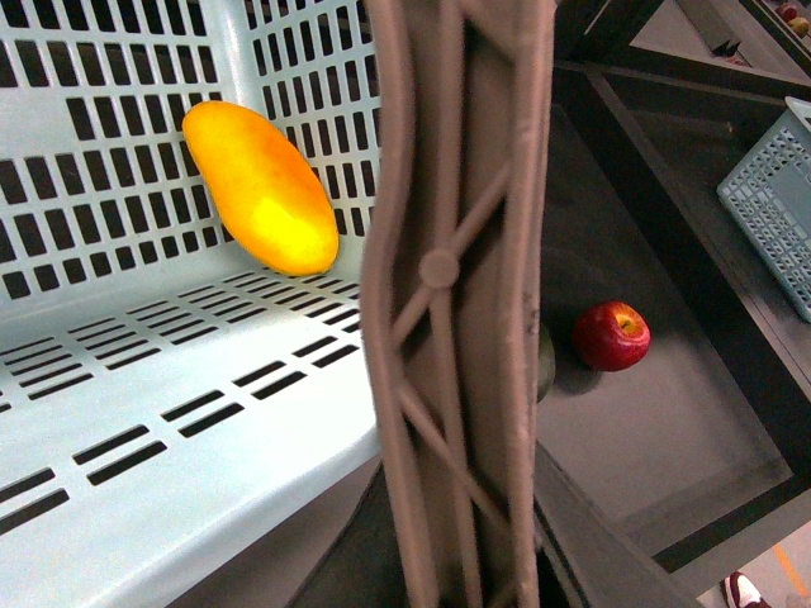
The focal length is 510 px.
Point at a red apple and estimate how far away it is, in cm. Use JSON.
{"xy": [612, 335], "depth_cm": 55.0}
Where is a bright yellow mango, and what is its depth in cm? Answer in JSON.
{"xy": [274, 208], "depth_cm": 29.1}
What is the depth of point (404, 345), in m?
0.066
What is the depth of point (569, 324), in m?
0.609
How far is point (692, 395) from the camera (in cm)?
63.9
